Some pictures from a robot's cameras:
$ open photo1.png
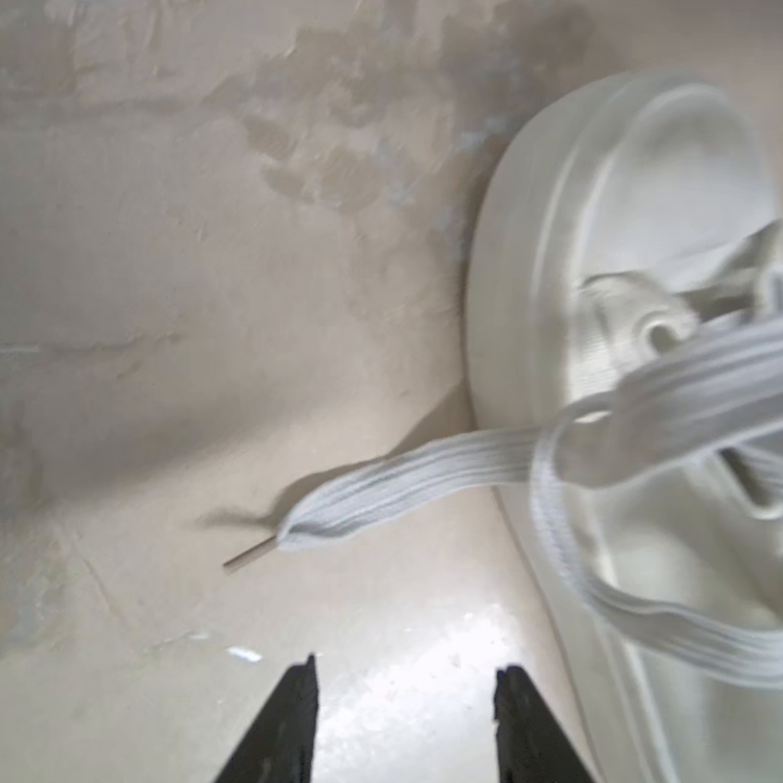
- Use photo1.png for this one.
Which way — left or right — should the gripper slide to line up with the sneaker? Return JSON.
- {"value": "right"}
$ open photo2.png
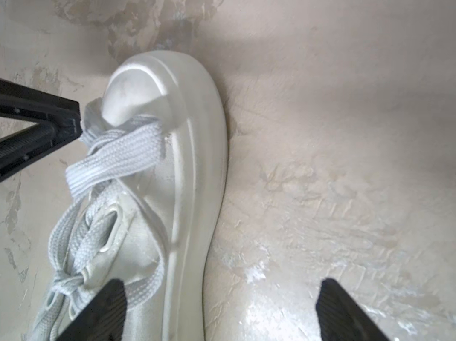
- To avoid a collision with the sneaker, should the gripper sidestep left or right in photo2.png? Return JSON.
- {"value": "right"}
